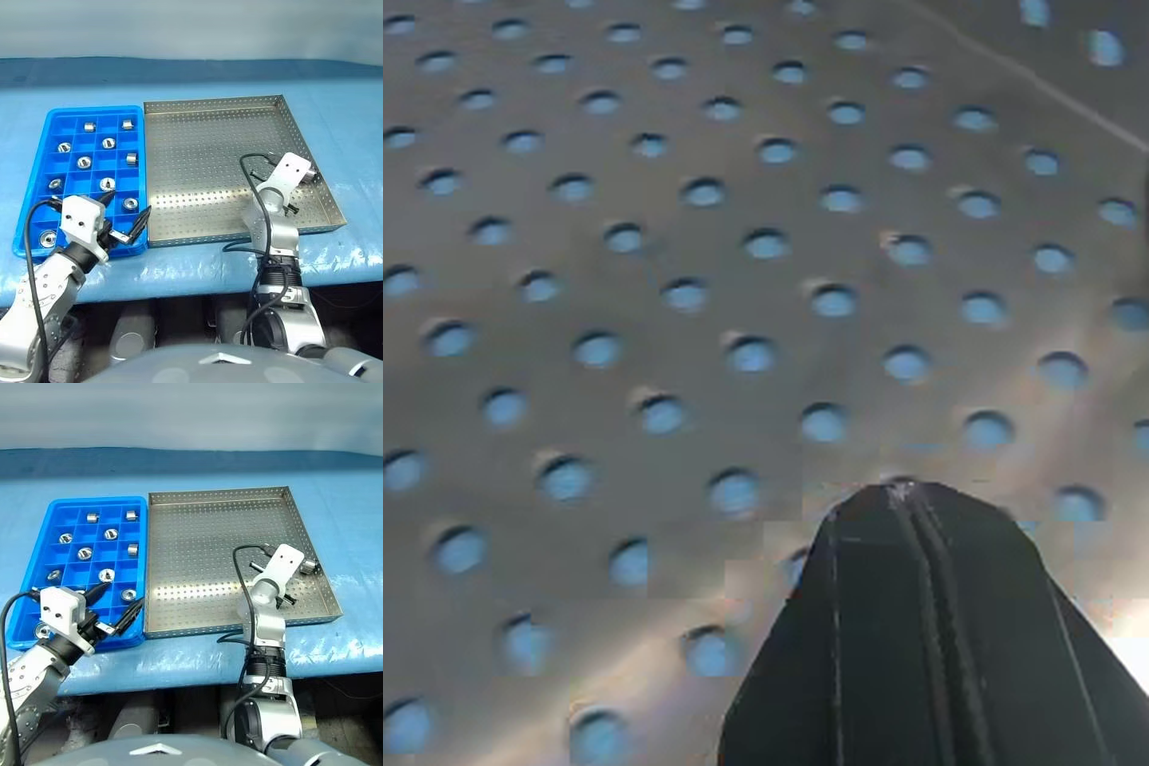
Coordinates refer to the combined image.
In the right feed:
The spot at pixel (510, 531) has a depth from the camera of 132 mm.
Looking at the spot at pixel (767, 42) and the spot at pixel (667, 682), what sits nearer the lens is the spot at pixel (667, 682).
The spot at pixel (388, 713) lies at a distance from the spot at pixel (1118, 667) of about 91 mm.
